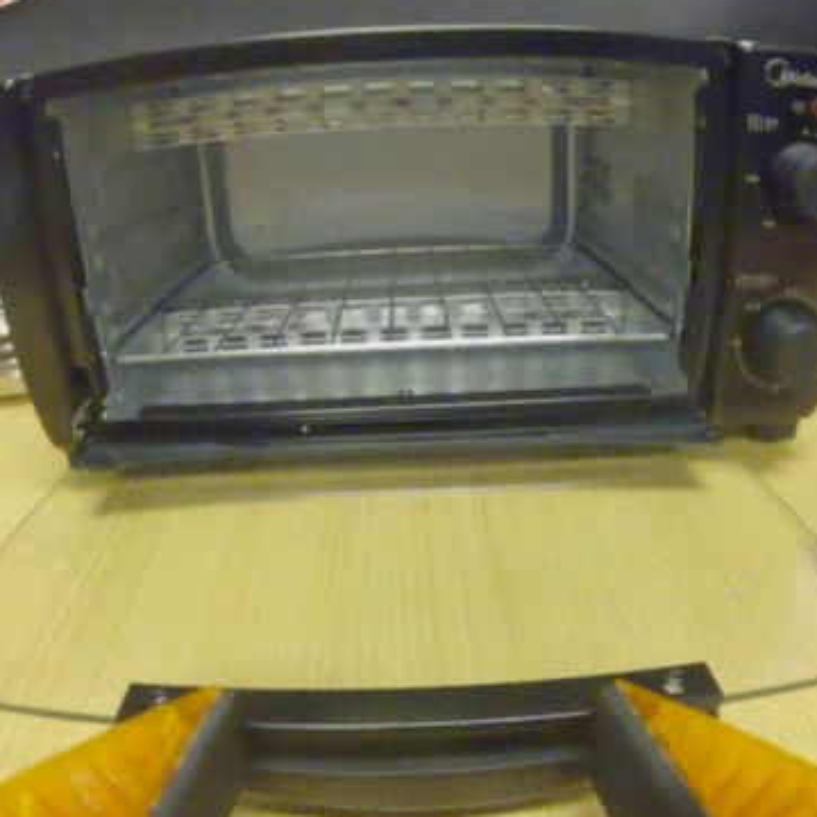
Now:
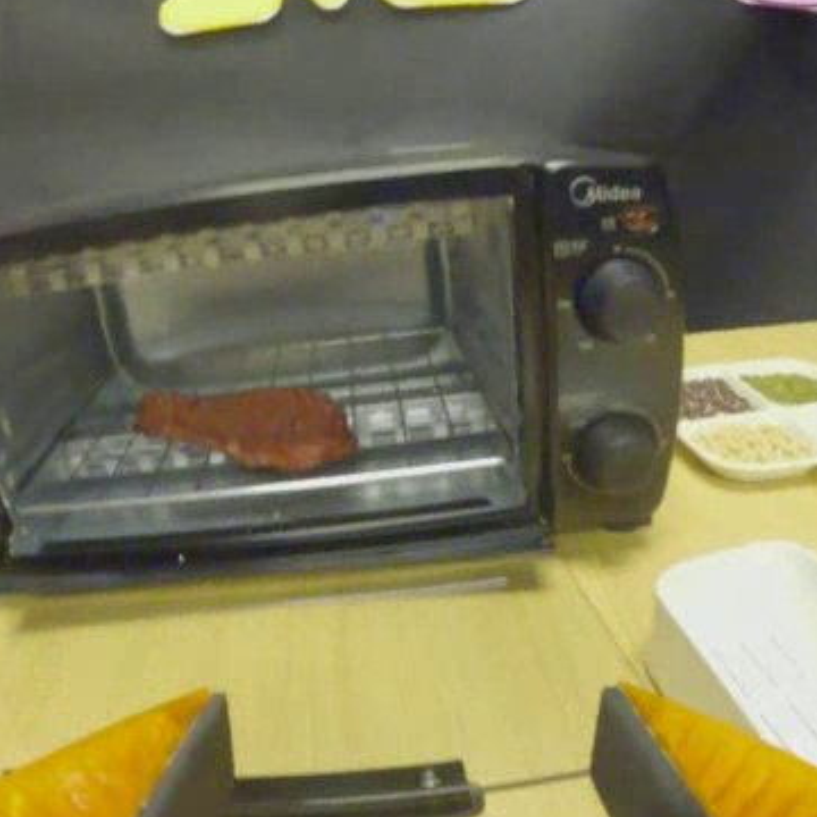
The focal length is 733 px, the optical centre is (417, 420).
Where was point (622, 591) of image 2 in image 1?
[787, 490]
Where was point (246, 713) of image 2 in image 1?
[380, 602]
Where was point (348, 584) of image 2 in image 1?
[485, 474]
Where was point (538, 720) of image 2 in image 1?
[715, 615]
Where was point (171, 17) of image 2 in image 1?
out of view
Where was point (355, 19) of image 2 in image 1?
out of view
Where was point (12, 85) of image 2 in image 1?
out of view
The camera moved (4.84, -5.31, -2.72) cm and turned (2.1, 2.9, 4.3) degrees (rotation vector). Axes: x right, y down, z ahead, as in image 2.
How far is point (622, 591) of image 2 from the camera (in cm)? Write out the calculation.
Same point in image 1: (787, 490)
Lens distortion: too large to triangulate
Estimated depth: about 31.5 cm
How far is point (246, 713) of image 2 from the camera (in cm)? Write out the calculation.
Same point in image 1: (380, 602)
Lens distortion: too large to triangulate
Estimated depth: about 25.9 cm
